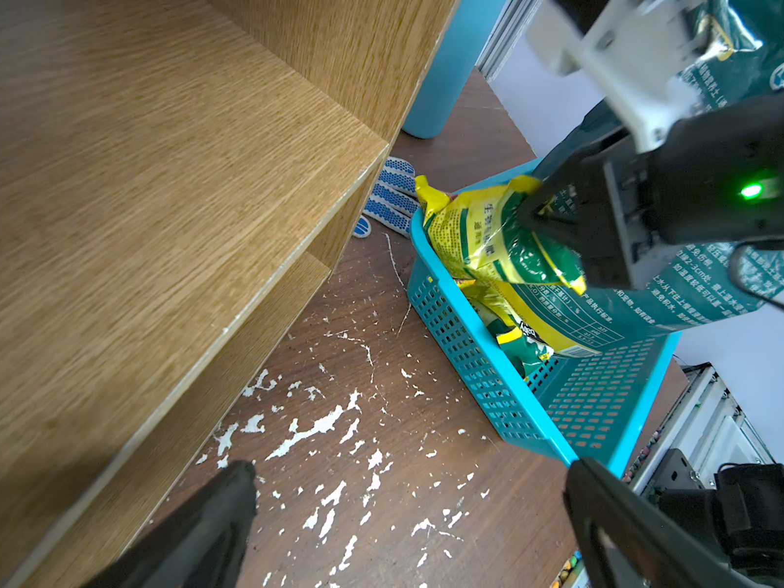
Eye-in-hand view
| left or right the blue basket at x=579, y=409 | Right |
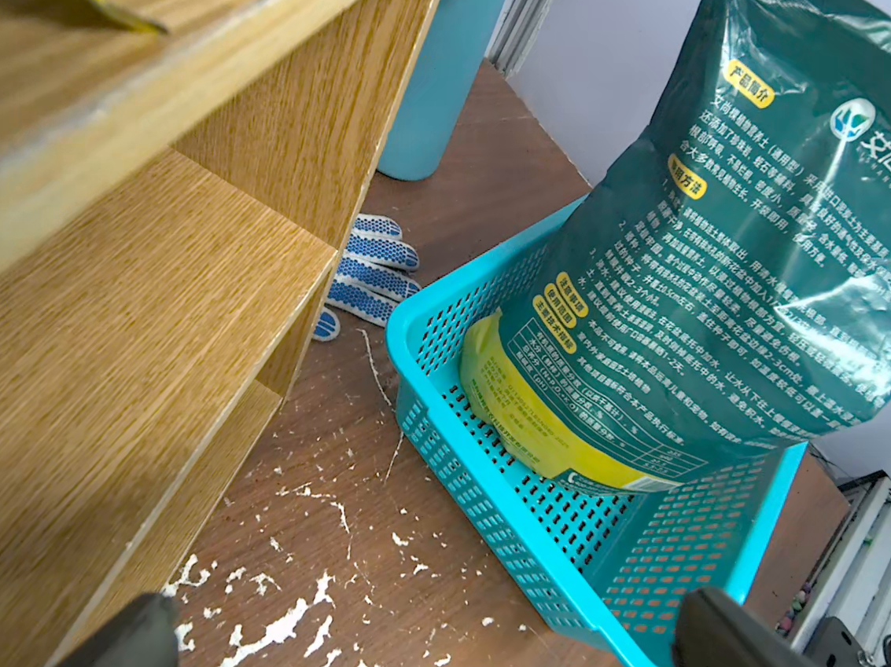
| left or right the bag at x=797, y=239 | Right |
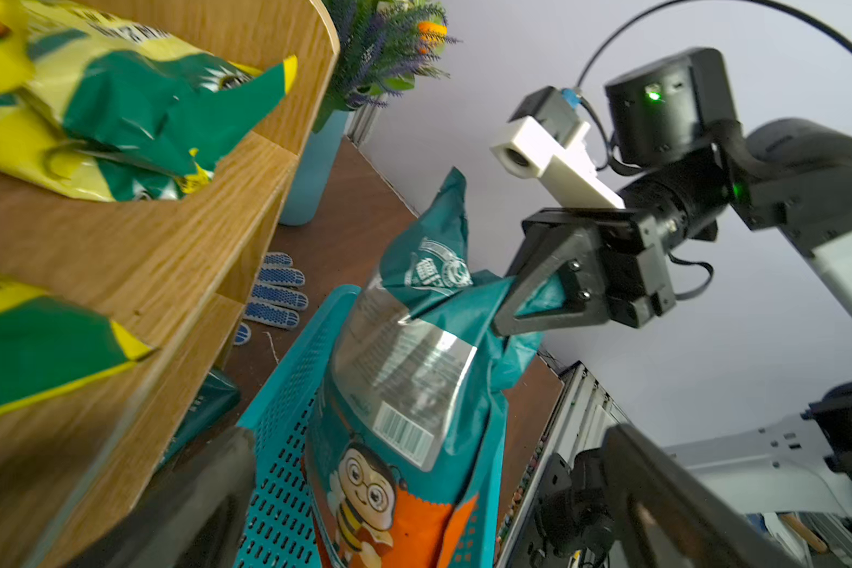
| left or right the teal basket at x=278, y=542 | Left |
